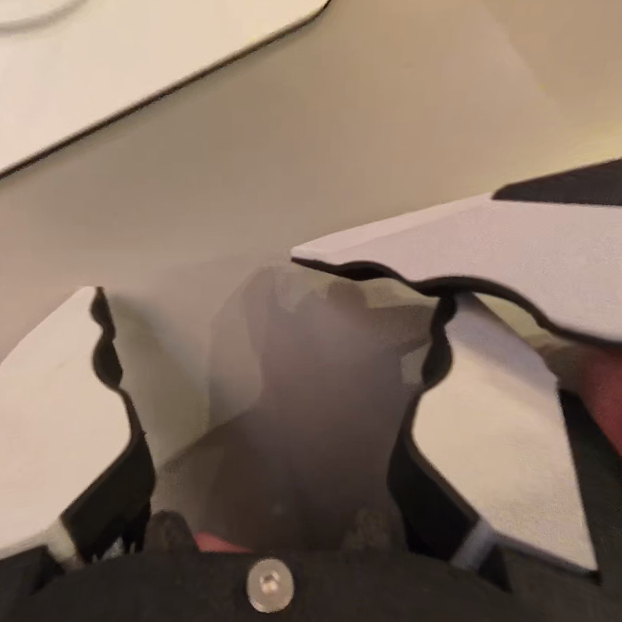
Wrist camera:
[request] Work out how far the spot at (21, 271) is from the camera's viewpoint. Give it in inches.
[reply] 5.2 inches.
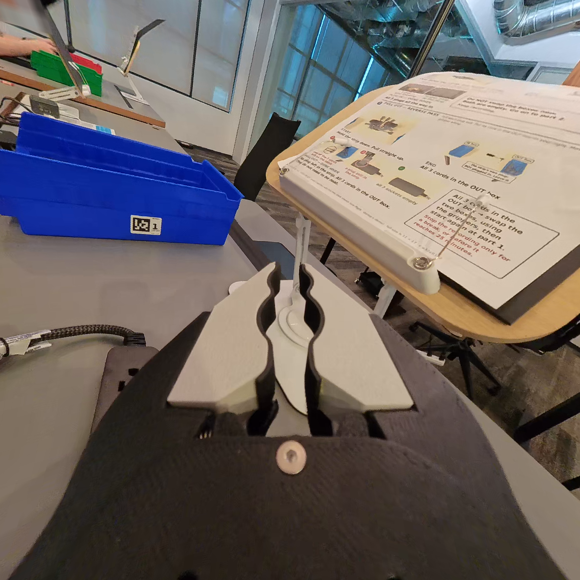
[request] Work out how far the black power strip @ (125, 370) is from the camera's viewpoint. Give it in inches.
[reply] 7.5 inches.
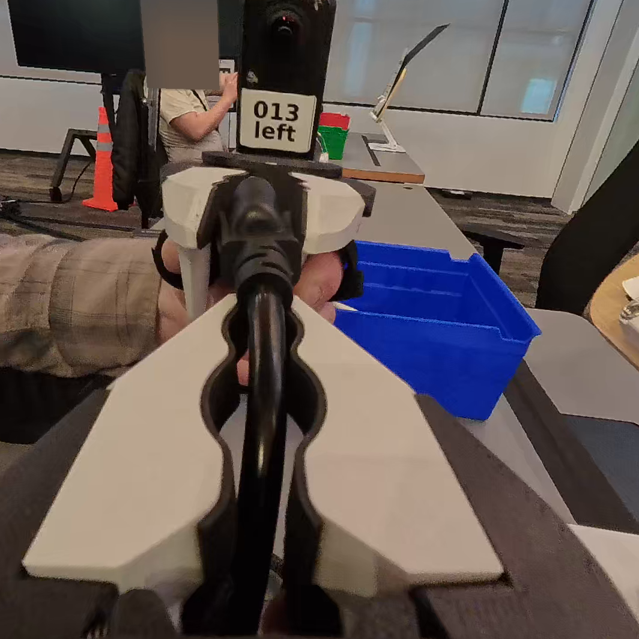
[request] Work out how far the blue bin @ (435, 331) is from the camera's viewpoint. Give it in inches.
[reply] 16.6 inches.
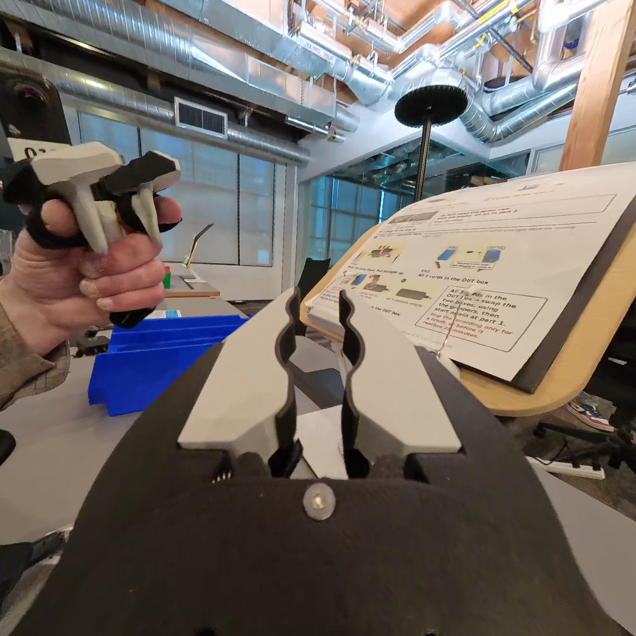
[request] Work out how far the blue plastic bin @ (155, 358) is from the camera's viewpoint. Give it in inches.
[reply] 15.6 inches.
